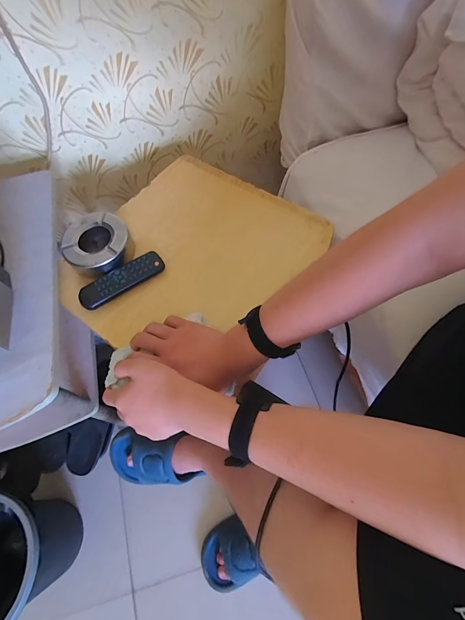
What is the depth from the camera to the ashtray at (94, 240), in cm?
52.6
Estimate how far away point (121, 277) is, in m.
0.493
